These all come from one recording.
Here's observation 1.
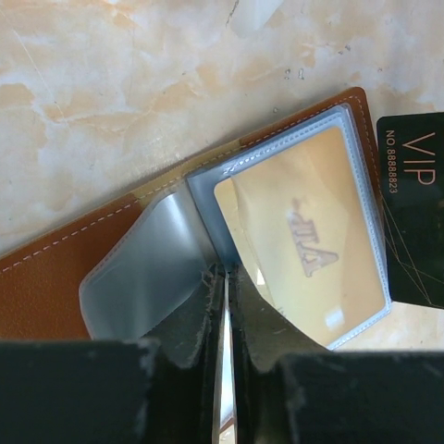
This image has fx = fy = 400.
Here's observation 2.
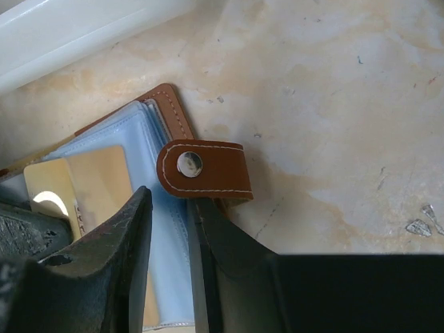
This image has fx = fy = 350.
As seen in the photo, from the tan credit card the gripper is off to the right.
